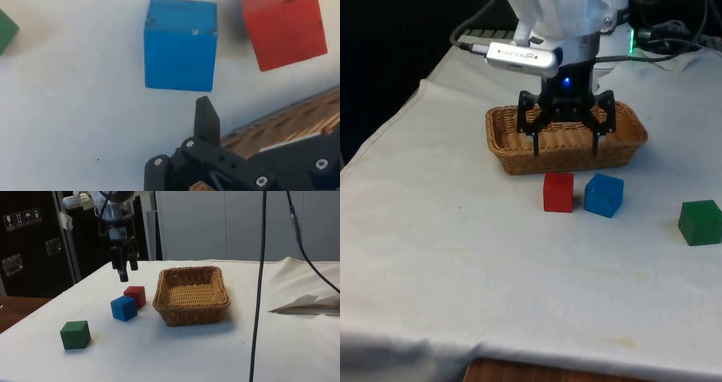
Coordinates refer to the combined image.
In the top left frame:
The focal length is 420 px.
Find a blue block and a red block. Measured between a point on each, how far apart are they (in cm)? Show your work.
Blue block: at (180, 44), depth ~ 28.8 cm
Red block: at (283, 16), depth ~ 27.4 cm
Difference in the image plane ~ 7.0 cm
Depth difference = 28.8 - 27.4 = 1.4 cm
Straight-line distance = sqrt(difference in the image plane**2 + depth difference**2) = sqrt(7.0**2 + 1.4**2) = 7.1 cm
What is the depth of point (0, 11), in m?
0.320
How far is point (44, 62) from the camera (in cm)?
35.4
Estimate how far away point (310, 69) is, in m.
0.363
